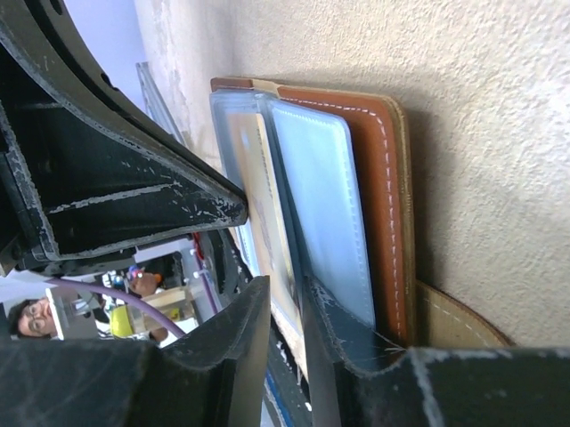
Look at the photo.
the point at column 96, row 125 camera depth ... 0.141 meters
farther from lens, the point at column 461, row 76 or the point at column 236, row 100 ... the point at column 236, row 100
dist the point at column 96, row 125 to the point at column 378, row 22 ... 0.107 meters
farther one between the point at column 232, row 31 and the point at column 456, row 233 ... the point at column 232, row 31
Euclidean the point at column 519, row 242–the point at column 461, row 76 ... 0.029 meters
